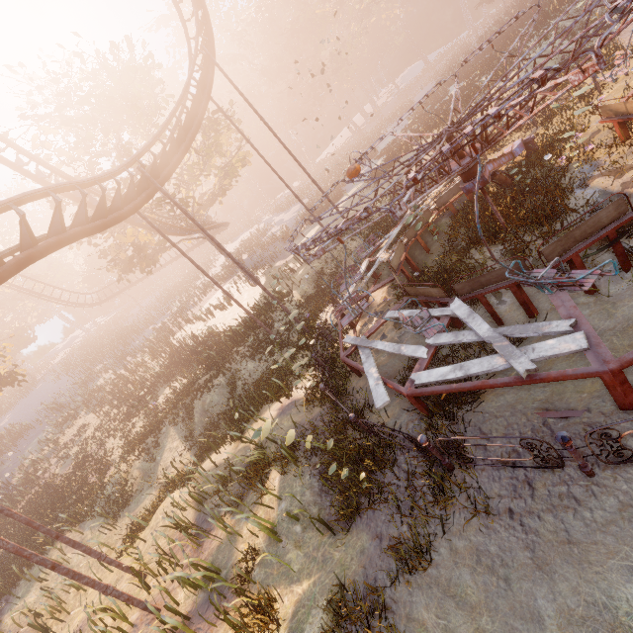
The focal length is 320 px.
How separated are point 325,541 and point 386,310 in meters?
7.37

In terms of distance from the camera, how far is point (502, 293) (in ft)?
27.2

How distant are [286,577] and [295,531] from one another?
2.96ft

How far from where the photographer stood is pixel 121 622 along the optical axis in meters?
8.54

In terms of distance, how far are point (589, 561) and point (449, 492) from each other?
197cm

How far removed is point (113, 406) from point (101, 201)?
65.0 feet

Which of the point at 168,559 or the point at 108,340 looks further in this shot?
the point at 108,340

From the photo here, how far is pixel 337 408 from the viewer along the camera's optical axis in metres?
9.26

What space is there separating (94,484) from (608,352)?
22.2 m

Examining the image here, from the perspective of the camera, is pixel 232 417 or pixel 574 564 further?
pixel 232 417

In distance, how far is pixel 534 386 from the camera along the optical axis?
19.3ft

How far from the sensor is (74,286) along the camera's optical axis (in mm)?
65125

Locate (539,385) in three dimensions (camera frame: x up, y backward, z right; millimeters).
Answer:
(-1273, -5863, 4132)

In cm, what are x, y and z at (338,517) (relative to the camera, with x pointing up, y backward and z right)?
(-413, -650, 46)

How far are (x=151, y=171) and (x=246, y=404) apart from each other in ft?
35.2

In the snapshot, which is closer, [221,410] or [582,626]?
[582,626]

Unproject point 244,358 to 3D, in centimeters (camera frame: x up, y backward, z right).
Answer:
(-222, -1672, -379)

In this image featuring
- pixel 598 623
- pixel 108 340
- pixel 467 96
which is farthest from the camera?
pixel 108 340

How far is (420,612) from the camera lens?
4453mm

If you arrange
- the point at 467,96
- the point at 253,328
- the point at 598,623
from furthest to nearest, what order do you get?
the point at 467,96 > the point at 253,328 > the point at 598,623

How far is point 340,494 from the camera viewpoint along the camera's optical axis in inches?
277

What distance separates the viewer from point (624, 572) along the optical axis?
11.4 feet

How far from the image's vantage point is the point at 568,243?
593 centimetres
